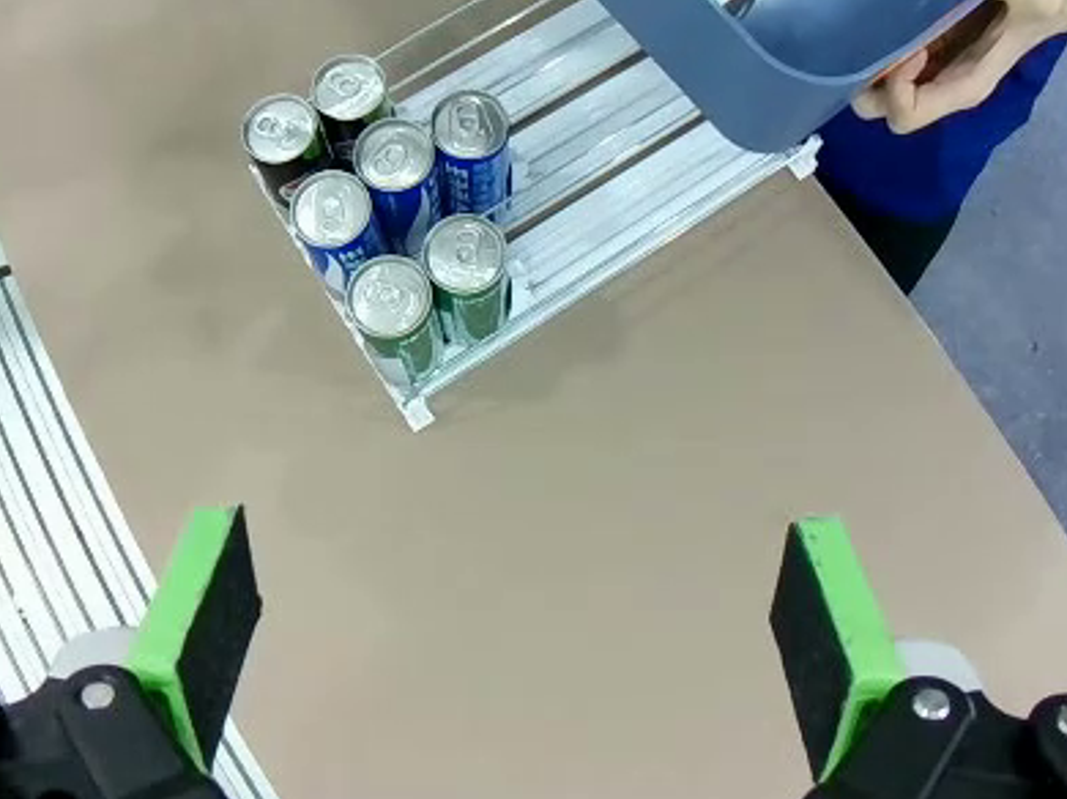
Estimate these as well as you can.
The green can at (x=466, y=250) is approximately 4.5 cm in width.
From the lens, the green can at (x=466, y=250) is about 59.8 cm away.
